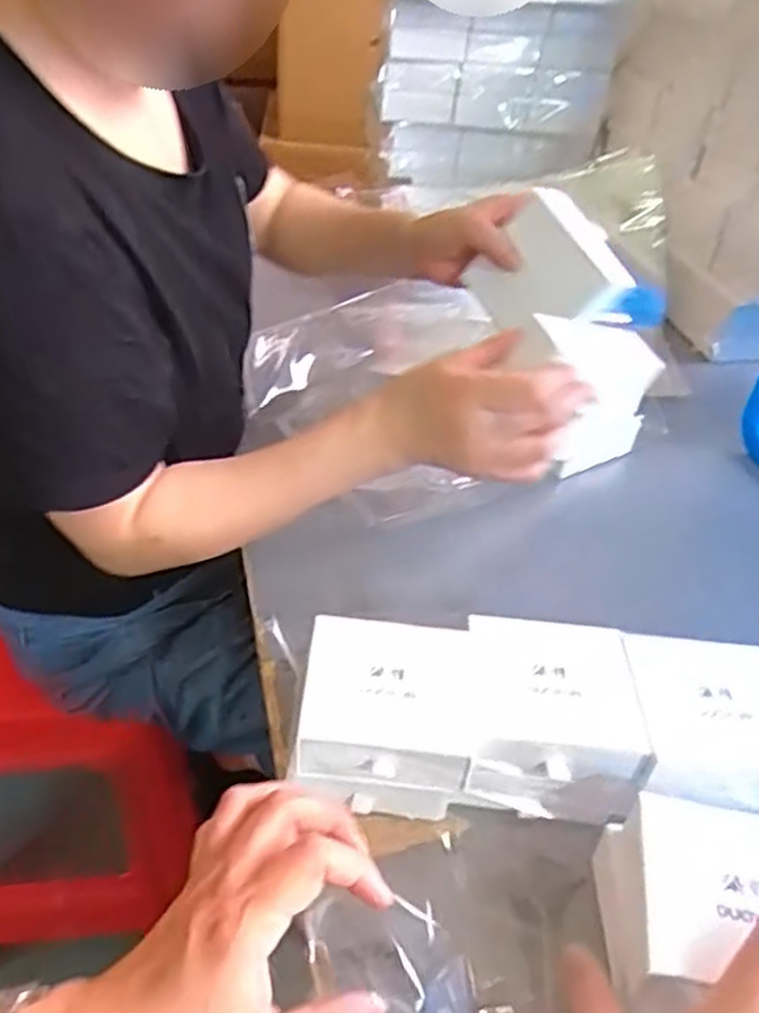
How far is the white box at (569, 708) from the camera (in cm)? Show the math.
Endpoints: (558, 624), (559, 820)
Real span ≈ 11.4 cm
Apparent span = √((559 − 558)² + (820 − 624)²) = 196 px
Focal length ≈ 820 px
Distance = focal length × real span / apparent span = 820 × 11.4 / 196 = 47.7 cm
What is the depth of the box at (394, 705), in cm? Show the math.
Endpoints: (380, 621), (380, 814)
Real span ≈ 11.2 cm
Apparent span = 814 − 621 = 193 px
Distance = focal length × real span / apparent span = 820 × 11.2 / 193 = 47.6 cm
